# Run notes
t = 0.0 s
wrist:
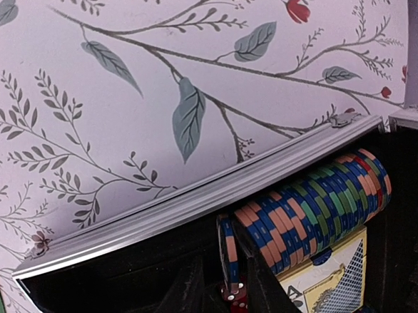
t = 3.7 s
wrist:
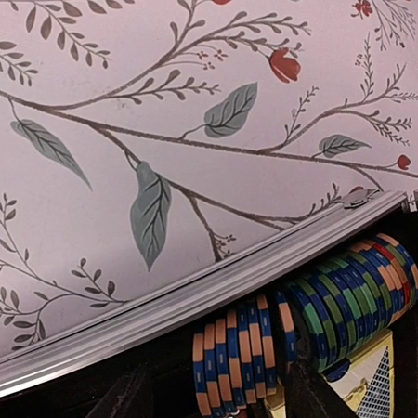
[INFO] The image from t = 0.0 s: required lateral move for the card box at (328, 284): Right
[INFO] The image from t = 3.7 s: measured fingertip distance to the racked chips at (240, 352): 1.3 centimetres
